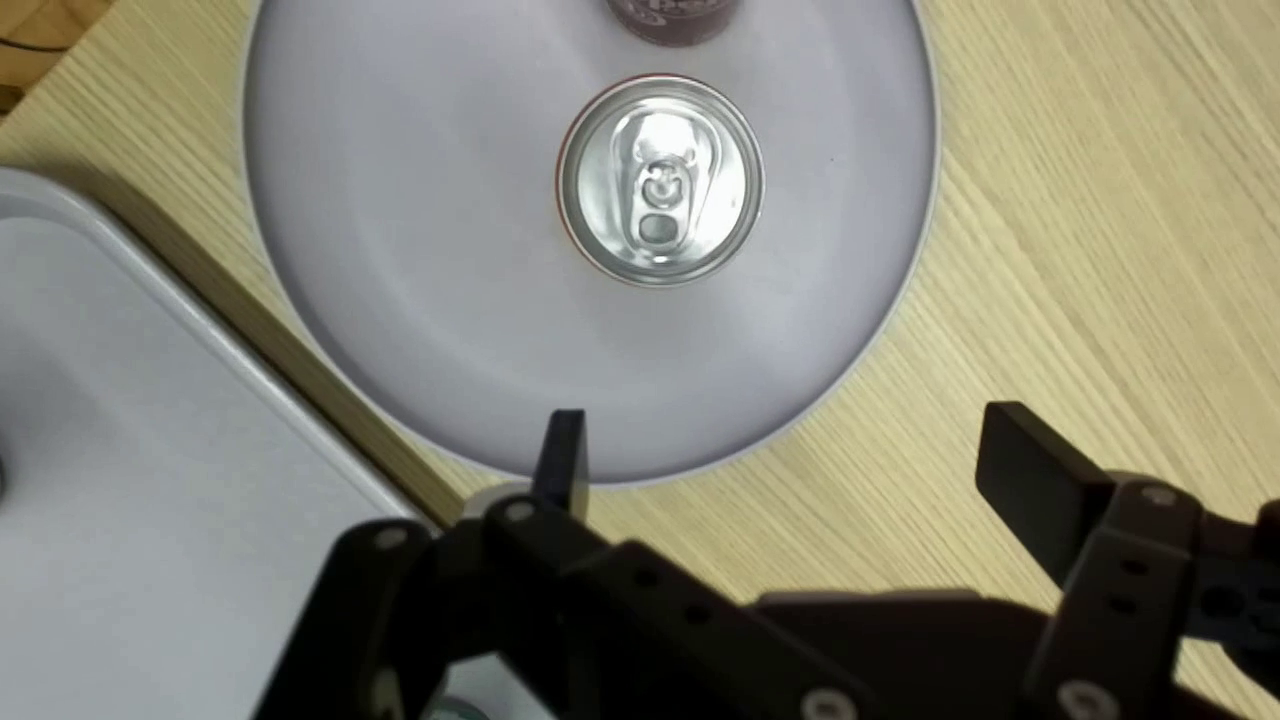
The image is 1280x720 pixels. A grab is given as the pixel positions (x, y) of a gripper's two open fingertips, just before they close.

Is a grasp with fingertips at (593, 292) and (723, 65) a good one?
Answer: Yes

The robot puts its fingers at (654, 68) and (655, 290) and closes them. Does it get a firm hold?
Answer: Yes

